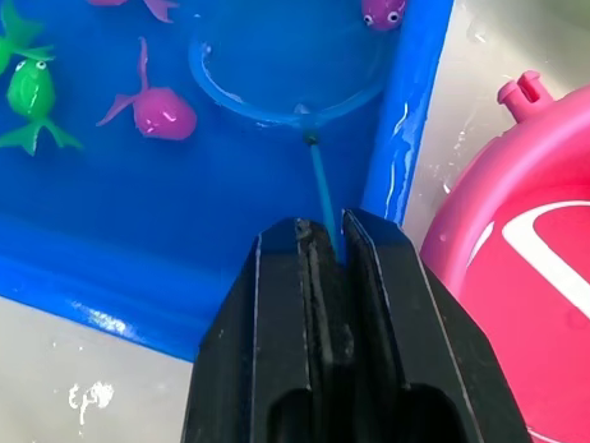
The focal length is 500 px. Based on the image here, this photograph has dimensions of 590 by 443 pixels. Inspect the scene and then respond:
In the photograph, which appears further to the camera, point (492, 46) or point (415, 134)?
point (492, 46)

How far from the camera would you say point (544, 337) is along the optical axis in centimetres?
16.8

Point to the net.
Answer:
(291, 58)

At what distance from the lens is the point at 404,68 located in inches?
4.41

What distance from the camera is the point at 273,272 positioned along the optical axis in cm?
6.9

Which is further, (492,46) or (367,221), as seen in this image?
(492,46)

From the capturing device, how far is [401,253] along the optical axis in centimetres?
7.3

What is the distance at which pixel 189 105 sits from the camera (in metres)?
0.186

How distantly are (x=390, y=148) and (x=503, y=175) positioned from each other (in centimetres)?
2.5

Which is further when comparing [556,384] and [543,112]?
[556,384]

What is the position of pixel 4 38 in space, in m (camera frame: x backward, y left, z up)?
(-0.202, 0.119, 0.075)

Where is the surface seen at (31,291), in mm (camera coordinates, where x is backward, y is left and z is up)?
(-118, 62, -16)

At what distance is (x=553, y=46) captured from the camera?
0.637 ft

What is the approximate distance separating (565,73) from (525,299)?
92 mm

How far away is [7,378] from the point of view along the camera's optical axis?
22.2 centimetres

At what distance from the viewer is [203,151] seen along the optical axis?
7.25 inches

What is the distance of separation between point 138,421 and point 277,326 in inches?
6.76

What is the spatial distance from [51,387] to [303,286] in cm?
19.3
